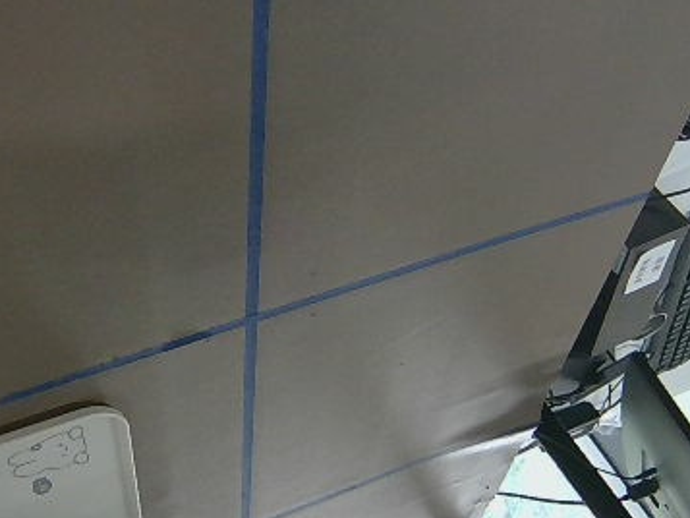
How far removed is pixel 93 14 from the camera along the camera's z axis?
0.453 m

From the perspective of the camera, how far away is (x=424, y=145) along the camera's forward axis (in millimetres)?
654

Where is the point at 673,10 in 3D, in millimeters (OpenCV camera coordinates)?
(233, -177, 672)

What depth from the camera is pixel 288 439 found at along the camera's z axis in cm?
89.1

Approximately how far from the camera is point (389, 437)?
39.39 inches

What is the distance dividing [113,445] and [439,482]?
1.783ft

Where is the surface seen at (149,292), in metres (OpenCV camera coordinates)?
(-0.139, 0.024, 0.631)

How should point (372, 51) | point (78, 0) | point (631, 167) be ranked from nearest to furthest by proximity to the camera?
point (78, 0) < point (372, 51) < point (631, 167)

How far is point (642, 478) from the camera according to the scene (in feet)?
4.039

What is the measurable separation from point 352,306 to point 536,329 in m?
0.278

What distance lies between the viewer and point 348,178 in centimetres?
64.1

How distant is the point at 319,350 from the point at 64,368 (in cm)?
23.6

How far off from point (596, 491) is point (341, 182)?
77.4 cm

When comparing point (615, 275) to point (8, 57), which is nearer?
point (8, 57)

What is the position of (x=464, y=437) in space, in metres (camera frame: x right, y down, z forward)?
(0.144, 0.217, 1.098)

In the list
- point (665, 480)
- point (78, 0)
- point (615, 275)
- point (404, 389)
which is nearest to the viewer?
point (78, 0)

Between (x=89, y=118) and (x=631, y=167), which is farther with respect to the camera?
(x=631, y=167)

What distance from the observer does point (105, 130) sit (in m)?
0.510

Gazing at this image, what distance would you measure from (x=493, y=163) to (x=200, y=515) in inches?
19.12

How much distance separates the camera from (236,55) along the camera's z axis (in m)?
0.516

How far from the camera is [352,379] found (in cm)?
86.0

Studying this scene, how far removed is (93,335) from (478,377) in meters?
0.482

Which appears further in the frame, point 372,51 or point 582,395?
point 582,395
